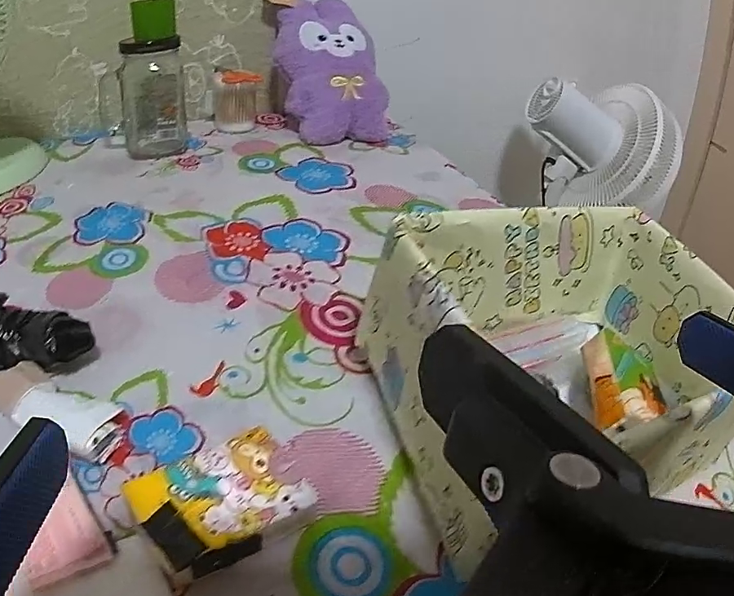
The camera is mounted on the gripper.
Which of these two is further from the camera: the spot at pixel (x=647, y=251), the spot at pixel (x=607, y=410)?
spot at pixel (x=647, y=251)
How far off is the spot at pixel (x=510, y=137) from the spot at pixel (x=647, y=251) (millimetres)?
676
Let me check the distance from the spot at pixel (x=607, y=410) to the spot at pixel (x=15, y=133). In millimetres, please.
752
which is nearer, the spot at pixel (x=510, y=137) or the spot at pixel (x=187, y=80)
spot at pixel (x=187, y=80)
